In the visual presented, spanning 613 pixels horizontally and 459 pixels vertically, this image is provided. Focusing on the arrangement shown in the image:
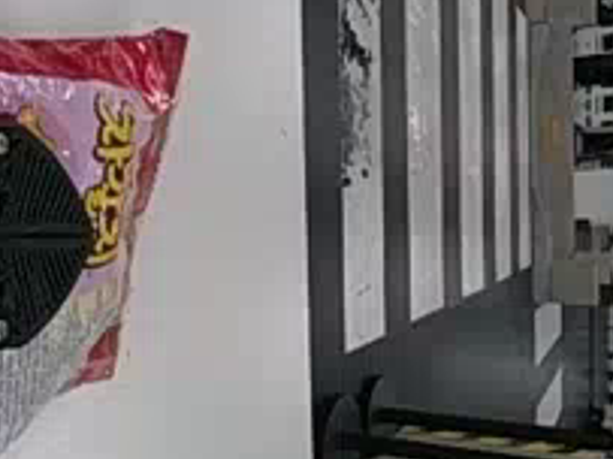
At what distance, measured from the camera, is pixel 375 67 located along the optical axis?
2.72 m

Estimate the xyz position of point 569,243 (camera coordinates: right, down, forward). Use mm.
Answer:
(2833, 147, 7169)

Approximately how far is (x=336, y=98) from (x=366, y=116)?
0.27m

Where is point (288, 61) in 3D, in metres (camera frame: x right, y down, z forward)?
(-0.015, -0.135, 0.527)

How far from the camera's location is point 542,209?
635.9 centimetres

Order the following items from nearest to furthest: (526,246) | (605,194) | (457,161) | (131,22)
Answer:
(131,22), (457,161), (526,246), (605,194)

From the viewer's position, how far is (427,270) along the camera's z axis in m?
3.32

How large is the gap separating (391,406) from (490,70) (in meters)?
2.75

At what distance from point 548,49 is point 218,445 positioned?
22.715ft

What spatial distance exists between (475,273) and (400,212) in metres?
1.43

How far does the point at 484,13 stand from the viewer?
444.5 centimetres

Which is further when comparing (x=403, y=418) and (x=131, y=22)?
(x=403, y=418)

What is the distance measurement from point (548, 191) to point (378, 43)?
4262 mm

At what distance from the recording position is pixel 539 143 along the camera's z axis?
636.0 cm

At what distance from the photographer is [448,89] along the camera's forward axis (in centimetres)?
369.7

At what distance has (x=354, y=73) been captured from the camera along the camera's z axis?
2531mm

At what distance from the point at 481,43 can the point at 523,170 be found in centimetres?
170.6

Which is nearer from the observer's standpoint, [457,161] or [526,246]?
[457,161]

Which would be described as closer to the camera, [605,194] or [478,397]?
[478,397]

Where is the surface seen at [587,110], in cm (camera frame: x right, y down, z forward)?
(357.2, -152.3, 846.1)

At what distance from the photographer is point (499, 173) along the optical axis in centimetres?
489.7

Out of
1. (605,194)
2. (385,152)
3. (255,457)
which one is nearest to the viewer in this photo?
(255,457)

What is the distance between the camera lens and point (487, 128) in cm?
450.0
